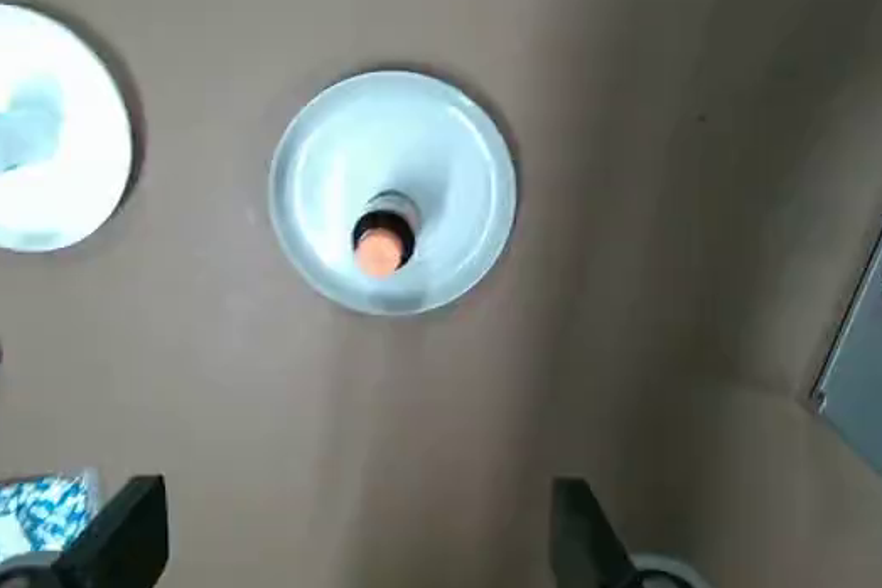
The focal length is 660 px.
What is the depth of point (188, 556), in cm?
63.4
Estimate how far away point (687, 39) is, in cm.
46.1
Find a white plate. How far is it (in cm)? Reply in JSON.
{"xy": [400, 132], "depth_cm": 49.0}
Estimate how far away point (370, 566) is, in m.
0.62
